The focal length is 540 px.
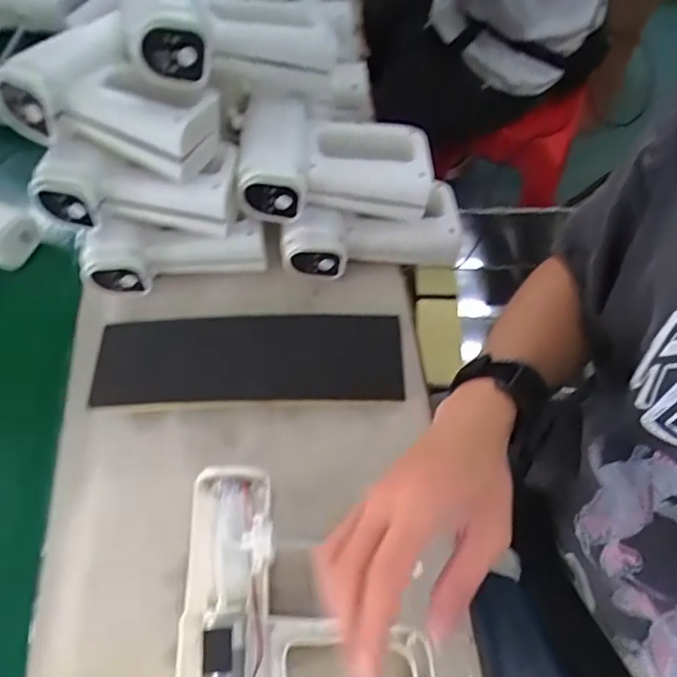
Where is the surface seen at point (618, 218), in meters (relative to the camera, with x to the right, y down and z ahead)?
(0.179, -0.077, 0.348)

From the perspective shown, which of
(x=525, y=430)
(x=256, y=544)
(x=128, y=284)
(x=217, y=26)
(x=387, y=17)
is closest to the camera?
(x=525, y=430)

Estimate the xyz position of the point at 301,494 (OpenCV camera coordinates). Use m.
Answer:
(-0.032, 0.135, 0.472)

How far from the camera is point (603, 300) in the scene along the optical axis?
39.1 cm

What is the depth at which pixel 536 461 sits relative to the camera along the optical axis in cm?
36.6

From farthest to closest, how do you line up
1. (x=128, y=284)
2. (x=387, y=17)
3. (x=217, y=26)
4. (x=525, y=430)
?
(x=387, y=17)
(x=128, y=284)
(x=217, y=26)
(x=525, y=430)

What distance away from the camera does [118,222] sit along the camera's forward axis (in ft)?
1.726

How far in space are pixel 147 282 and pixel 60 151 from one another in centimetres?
14.2

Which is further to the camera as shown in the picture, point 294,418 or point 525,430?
point 294,418

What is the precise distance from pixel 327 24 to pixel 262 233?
0.893 feet

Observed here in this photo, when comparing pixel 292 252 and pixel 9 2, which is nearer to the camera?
pixel 292 252

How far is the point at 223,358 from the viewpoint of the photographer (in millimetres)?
557

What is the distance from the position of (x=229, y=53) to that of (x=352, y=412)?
0.342m

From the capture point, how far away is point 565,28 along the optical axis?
0.861 meters

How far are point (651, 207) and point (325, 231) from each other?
0.301 m

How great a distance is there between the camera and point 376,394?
616mm

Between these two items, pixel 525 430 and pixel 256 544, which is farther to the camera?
pixel 256 544

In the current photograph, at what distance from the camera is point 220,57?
18.91 inches

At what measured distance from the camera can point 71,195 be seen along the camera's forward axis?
0.484 metres

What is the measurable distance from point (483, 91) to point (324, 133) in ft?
1.941

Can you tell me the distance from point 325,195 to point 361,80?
0.763 ft

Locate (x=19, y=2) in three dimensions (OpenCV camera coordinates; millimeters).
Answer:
(-453, -477, 772)

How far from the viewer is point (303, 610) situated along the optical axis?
0.431 metres
